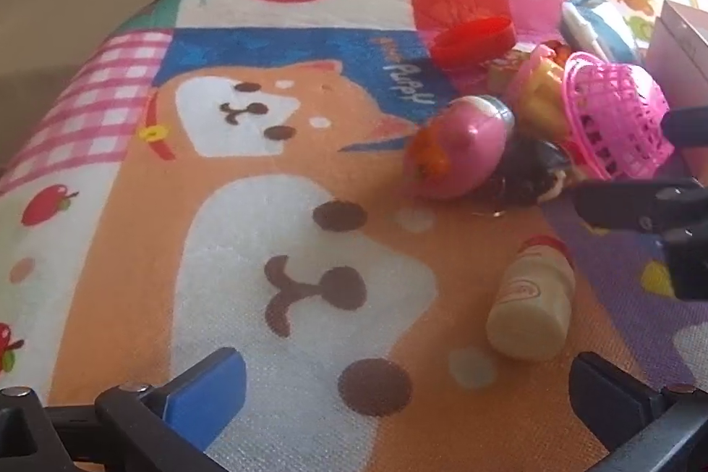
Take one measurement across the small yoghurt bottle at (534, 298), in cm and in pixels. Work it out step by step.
True size ≈ 2.5 cm
Endpoints: (498, 288), (572, 310)
Size in pixels = √((572 − 498)² + (310 − 288)²) = 77 px
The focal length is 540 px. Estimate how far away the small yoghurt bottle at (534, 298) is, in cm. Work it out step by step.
Distance from the camera = focal length × true size / size in pixels = 540 × 2.5 / 77 = 17.5 cm
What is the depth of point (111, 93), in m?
0.301
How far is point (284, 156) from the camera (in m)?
0.264
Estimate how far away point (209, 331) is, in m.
0.171
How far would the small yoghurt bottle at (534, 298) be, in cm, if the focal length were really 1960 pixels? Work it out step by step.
Distance from the camera = focal length × true size / size in pixels = 1960 × 2.5 / 77 = 63.6 cm
